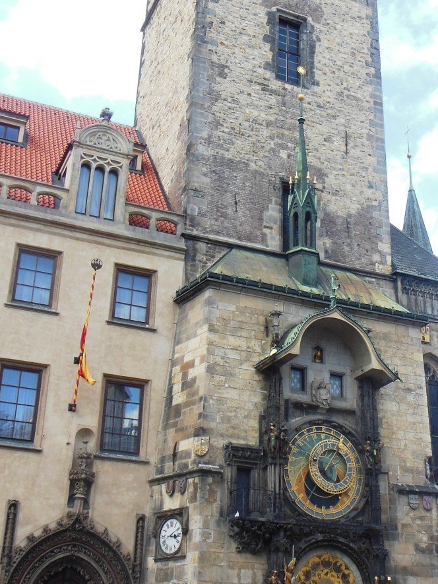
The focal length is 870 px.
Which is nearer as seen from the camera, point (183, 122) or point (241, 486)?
point (241, 486)

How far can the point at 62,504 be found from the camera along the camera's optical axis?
60.8 ft

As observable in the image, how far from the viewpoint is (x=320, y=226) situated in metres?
23.9

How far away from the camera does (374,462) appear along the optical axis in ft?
64.8

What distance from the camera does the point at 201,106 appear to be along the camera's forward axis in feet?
76.8

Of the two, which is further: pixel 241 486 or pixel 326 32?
pixel 326 32

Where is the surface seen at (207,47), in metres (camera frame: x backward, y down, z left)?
(-24.21, -6.85, 0.33)

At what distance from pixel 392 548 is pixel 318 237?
8.35 meters

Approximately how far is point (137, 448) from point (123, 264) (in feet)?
14.2

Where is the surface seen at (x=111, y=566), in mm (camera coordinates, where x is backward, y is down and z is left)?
(-18623, 5639, 2203)

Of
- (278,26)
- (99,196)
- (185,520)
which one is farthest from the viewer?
(278,26)

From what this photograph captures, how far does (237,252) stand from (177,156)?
361 centimetres

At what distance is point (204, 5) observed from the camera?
2466 cm

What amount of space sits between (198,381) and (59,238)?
474 cm

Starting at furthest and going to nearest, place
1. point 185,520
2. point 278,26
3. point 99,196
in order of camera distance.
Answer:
point 278,26
point 99,196
point 185,520

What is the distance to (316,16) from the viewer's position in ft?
86.6

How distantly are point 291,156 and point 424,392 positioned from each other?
7.49 metres

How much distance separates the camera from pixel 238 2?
82.8ft

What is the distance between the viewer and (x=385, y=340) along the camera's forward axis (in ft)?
70.8

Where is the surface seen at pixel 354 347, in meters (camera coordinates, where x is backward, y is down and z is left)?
(-20.58, 1.30, -3.20)

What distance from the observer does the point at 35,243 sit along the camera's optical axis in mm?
20238

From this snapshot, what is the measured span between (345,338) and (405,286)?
4.72 metres

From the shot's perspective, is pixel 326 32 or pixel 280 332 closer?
pixel 280 332
